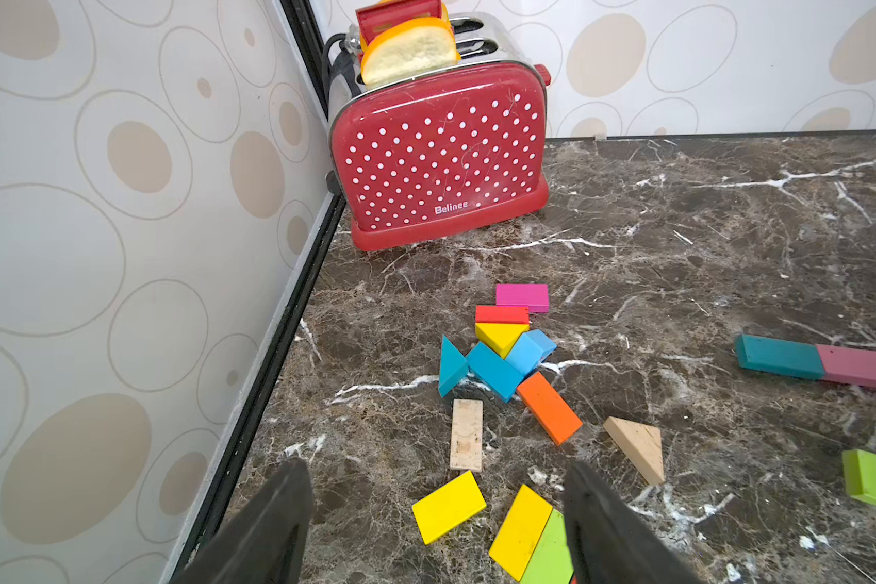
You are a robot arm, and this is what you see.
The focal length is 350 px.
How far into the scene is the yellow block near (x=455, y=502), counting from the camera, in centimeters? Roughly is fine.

It's 30 cm away.

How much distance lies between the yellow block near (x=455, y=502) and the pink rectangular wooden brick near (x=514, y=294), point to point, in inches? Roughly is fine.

I'd say 8 in.

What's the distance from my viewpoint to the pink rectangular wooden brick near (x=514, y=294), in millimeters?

Looks like 406 mm.

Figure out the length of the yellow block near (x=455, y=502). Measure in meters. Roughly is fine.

Roughly 0.06 m.

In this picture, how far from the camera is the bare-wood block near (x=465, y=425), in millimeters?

That's 336 mm.

